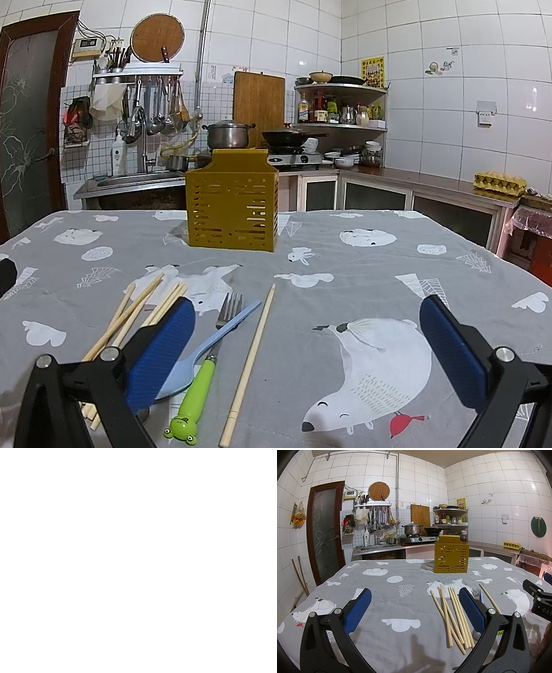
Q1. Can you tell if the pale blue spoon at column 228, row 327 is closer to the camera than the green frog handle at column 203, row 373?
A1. nope

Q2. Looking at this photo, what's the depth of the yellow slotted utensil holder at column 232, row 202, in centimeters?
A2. approximately 43.5 centimetres

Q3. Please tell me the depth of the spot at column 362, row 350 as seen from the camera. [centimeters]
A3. approximately 22.0 centimetres

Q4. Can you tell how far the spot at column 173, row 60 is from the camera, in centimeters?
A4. approximately 146.3 centimetres

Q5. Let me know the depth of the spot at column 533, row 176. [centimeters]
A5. approximately 105.1 centimetres

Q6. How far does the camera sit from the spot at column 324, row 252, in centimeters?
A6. approximately 43.6 centimetres

